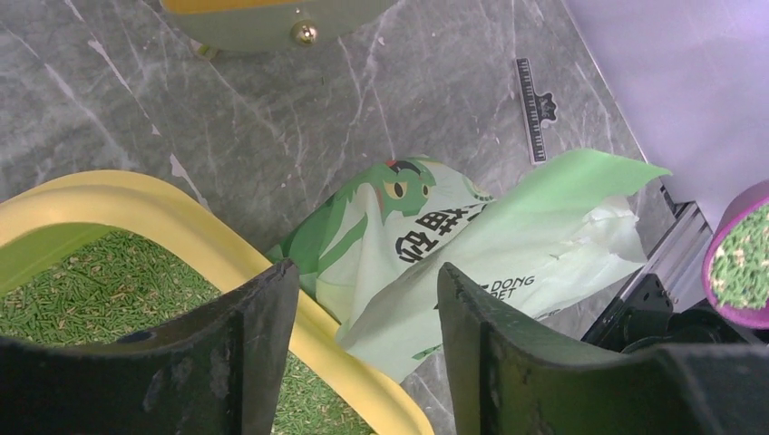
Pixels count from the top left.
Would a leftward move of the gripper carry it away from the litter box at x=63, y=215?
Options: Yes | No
No
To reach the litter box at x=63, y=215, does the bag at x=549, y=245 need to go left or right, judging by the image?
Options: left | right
left
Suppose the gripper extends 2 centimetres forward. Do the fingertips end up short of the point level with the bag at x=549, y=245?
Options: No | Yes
Yes
